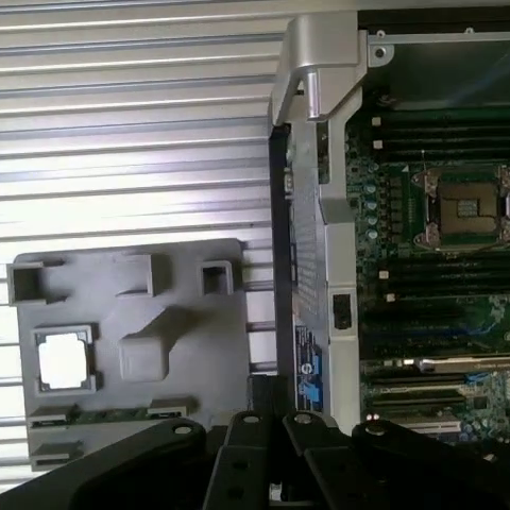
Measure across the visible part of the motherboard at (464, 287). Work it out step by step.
True size ≈ 30.7 cm
Endpoints: (460, 109), (469, 441)
Apparent size = √((469 − 460)² + (441 − 109)²) = 332 px
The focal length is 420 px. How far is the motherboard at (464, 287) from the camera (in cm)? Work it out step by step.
Depth = focal length × true size / apparent size = 420 × 30.7 / 332 = 38.8 cm
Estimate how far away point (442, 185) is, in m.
0.38
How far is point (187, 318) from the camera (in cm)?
39.7
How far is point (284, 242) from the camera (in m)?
0.38
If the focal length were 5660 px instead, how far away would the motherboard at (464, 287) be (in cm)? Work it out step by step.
Depth = focal length × true size / apparent size = 5660 × 30.7 / 332 = 523.4 cm
